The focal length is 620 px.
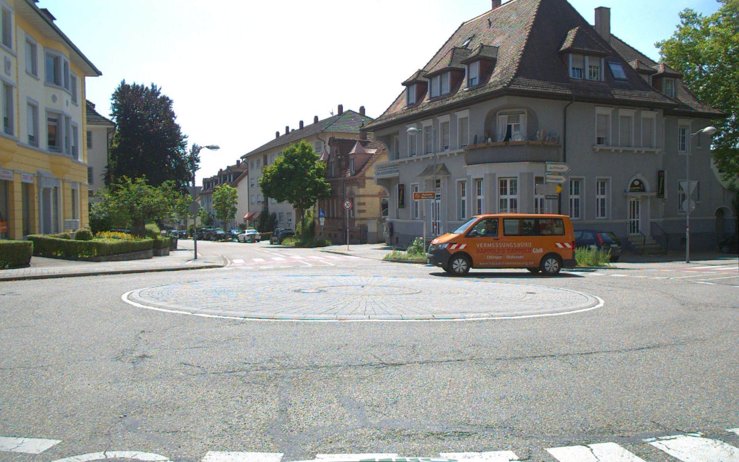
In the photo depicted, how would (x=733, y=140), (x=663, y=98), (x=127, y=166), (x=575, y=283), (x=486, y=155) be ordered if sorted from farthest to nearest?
1. (x=127, y=166)
2. (x=733, y=140)
3. (x=663, y=98)
4. (x=486, y=155)
5. (x=575, y=283)

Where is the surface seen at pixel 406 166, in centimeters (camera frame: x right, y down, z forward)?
(211, -395, 4214)

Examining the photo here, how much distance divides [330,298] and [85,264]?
581 inches

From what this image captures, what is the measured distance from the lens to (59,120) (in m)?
34.6

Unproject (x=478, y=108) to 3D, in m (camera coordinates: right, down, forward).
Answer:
(5.70, -6.25, 34.38)

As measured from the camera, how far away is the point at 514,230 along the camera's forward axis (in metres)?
20.1

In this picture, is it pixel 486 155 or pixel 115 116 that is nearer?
pixel 486 155

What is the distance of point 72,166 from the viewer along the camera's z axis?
36.5 m

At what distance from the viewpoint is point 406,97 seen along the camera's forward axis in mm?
43520

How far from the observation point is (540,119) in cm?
3319

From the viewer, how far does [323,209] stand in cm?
5239

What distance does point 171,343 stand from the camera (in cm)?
759

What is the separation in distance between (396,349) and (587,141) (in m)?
30.4

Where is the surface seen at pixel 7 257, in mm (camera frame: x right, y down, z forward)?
(-11909, 925, 20124)

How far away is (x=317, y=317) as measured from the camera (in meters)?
9.23

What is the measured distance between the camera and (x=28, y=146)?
30.1 meters

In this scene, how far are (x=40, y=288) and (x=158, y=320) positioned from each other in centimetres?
759

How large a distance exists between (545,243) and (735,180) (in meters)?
39.0

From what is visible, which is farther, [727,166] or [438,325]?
[727,166]

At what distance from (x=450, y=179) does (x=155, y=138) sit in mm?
28665

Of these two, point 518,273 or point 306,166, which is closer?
point 518,273

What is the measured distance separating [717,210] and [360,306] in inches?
1583

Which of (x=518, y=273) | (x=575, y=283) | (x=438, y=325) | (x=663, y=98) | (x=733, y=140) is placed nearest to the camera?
(x=438, y=325)
